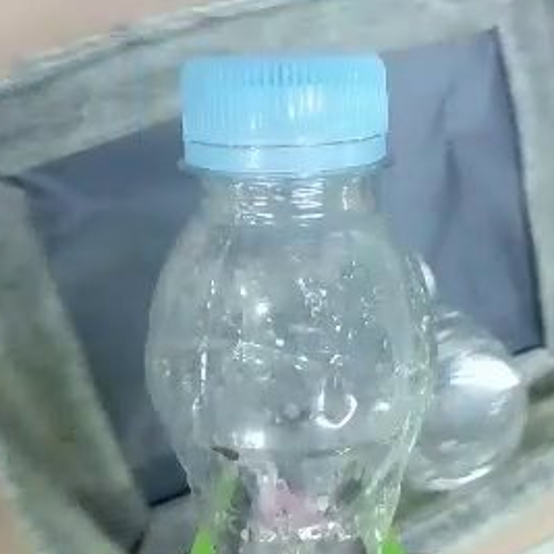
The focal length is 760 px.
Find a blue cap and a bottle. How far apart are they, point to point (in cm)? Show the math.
Blue cap: pixel (291, 115), depth: about 9.5 cm
Bottle: pixel (291, 343), depth: about 9.8 cm
Offset in the image plane: about 2.9 cm
Depth offset = 9.8 - 9.5 = 0.3 cm
Distance = sqrt(offset in the image plane^2 + depth offset^2) = sqrt(2.9^2 + 0.3^2) = 2.9 cm
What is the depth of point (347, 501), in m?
0.104
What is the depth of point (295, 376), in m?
0.098
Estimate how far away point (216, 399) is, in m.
0.100
